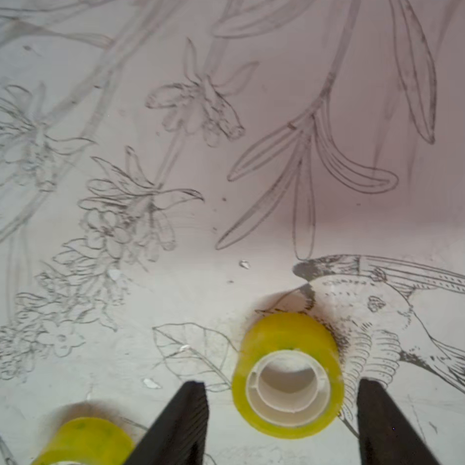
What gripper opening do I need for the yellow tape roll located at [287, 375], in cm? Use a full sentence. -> The physical width of the yellow tape roll located at [287, 375] comes out to 4.6 cm.
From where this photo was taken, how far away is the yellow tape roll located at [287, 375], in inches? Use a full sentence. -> Measured from the camera, the yellow tape roll located at [287, 375] is 6.3 in away.
